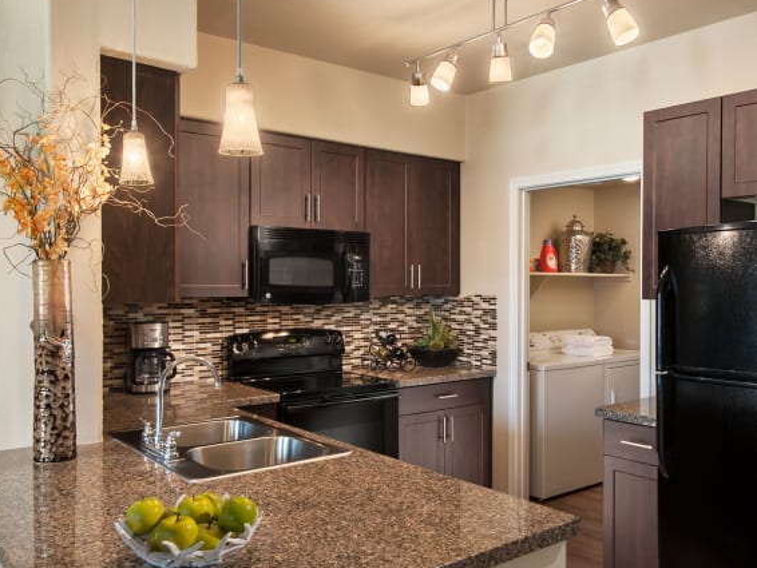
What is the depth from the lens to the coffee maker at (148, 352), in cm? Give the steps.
Edge pixels: (151, 319), (151, 393)
True size parallel to the image plane ≈ 35.0 cm
Size in pixels = 393 − 319 = 74 px
Focal length ≈ 710 px
Distance = focal length × true size / size in pixels = 710 × 35.0 / 74 = 335.8 cm
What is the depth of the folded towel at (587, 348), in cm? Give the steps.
Edge pixels: (561, 347), (613, 347)
True size parallel to the image plane ≈ 37.3 cm
Size in pixels = 613 − 561 = 52 px
Distance = focal length × true size / size in pixels = 710 × 37.3 / 52 = 509.3 cm
